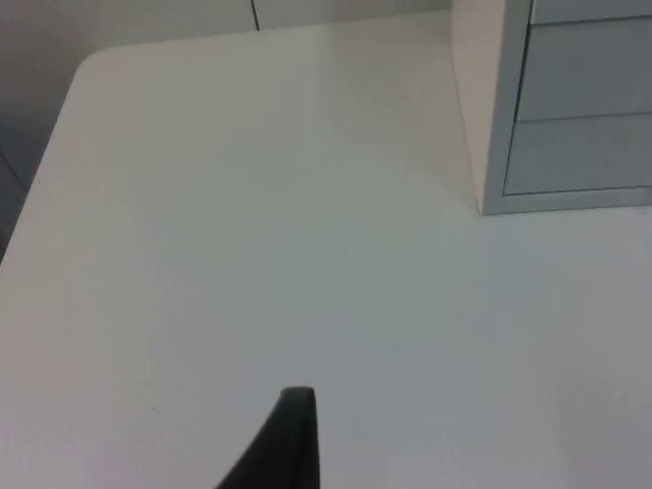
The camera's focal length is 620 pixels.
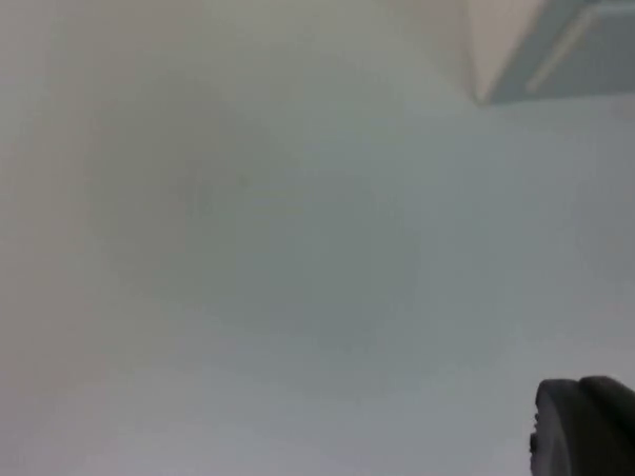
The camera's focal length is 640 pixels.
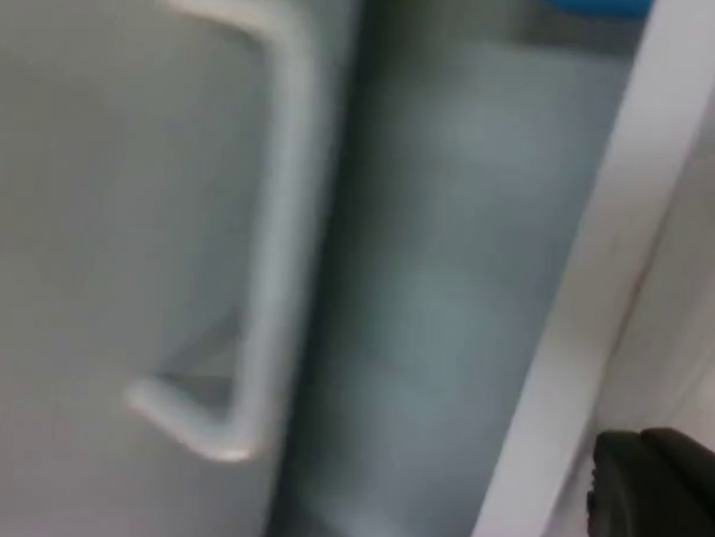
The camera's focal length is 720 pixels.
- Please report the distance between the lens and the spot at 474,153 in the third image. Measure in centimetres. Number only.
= 19.3
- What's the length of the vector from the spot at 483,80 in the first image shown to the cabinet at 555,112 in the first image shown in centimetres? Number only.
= 6.3
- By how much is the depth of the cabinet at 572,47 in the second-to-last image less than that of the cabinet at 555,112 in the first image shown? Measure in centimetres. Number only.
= 19.6
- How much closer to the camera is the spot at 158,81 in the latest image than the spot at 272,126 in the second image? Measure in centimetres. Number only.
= 20.5
